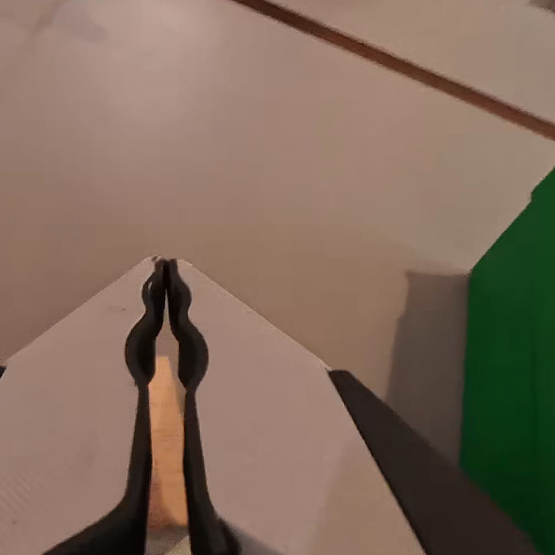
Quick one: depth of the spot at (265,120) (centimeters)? Its depth is about 33.4 cm.
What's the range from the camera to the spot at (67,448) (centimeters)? About 7.4 cm from the camera.
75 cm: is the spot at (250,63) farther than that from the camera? No
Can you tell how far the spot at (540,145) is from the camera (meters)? It's roughly 0.411 m from the lens.
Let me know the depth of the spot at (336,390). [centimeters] The camera is 9.4 cm from the spot at (336,390).
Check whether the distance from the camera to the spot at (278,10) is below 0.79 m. Yes
